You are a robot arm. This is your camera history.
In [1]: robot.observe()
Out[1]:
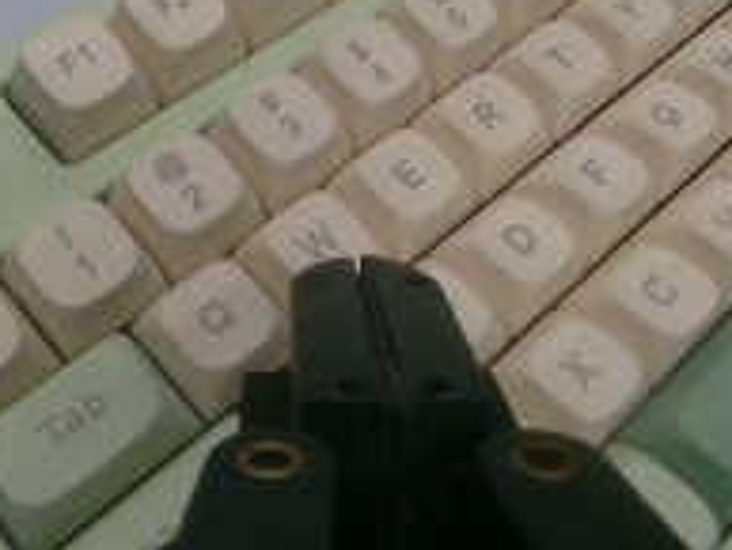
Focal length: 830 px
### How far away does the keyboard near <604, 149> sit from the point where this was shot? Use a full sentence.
The keyboard near <604, 149> appears at a camera distance of 13.6 centimetres.

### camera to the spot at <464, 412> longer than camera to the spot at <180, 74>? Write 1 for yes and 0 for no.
0

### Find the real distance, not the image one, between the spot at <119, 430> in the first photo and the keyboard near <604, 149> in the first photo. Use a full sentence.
The real-world distance between the spot at <119, 430> in the first photo and the keyboard near <604, 149> in the first photo is approximately 8.7 centimetres.

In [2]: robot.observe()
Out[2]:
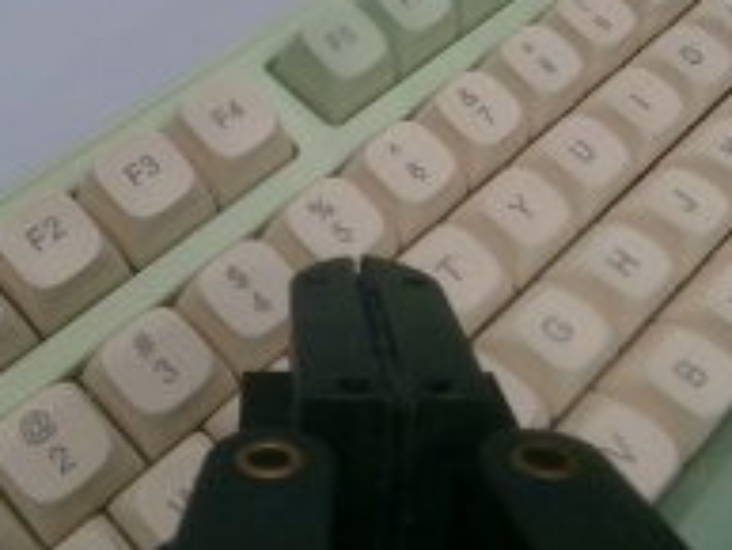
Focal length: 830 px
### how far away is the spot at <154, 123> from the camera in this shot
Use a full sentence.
From the viewpoint of this photo, the spot at <154, 123> is 14.4 centimetres away.

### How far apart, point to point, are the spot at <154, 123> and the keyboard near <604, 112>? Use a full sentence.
As the crow flies, the spot at <154, 123> to the keyboard near <604, 112> is 8.5 centimetres.

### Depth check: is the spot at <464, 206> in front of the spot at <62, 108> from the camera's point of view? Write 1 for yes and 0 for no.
1

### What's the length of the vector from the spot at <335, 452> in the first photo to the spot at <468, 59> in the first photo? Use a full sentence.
In the real scene, the spot at <335, 452> in the first photo and the spot at <468, 59> in the first photo are separated by 8.7 centimetres, point to point.

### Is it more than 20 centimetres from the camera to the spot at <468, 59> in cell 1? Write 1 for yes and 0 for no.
0

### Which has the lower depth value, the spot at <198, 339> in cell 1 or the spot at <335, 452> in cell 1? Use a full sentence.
Of the spot at <198, 339> in cell 1 and the spot at <335, 452> in cell 1, the one in front from the camera's view is the spot at <335, 452> in cell 1.

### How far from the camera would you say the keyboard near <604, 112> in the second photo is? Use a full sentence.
The distance from the camera to the keyboard near <604, 112> in the second photo is 16.3 centimetres.

